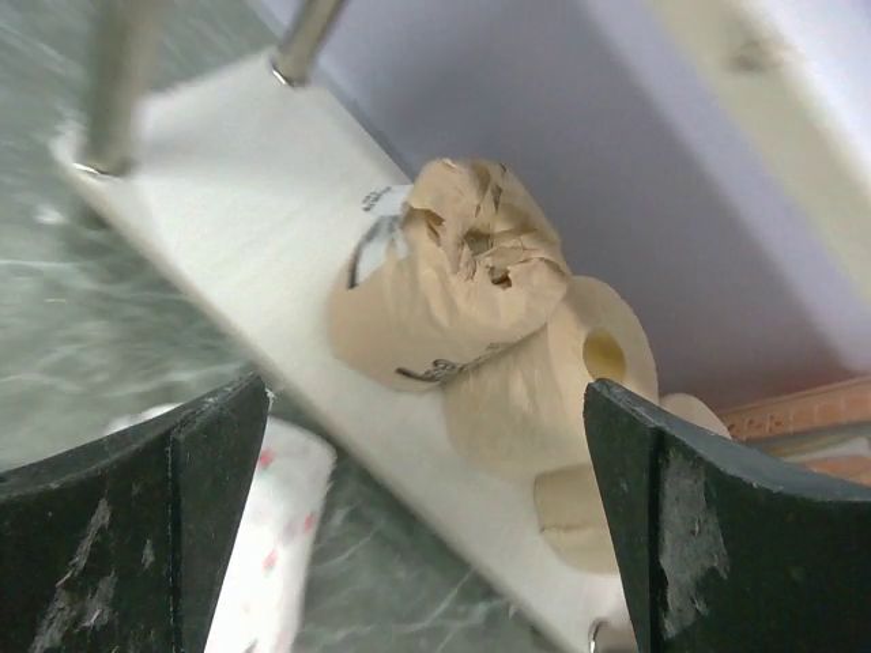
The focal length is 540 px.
end effector tip to the labelled tan roll at <436, 272> distance: 12.1 centimetres.
